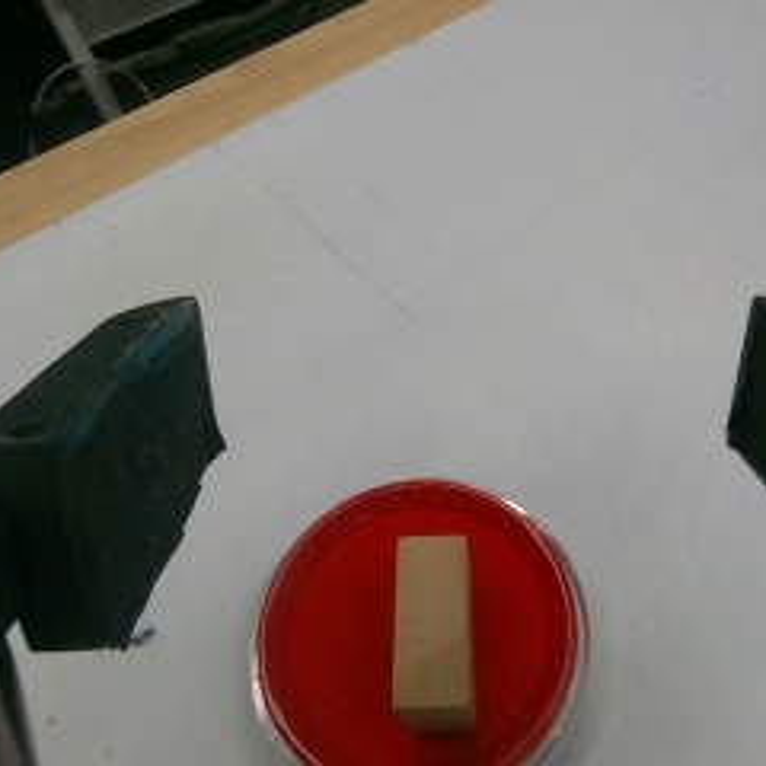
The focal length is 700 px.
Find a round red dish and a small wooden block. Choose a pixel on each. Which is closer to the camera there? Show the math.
Round red dish: pixel (327, 630), depth ≈ 16.7 cm
Small wooden block: pixel (435, 643), depth ≈ 13.8 cm
Compare the depths: 13.8 < 16.7
Closer to the camera: small wooden block
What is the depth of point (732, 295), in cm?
23.2
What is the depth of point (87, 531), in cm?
7.2
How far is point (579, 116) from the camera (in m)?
0.30
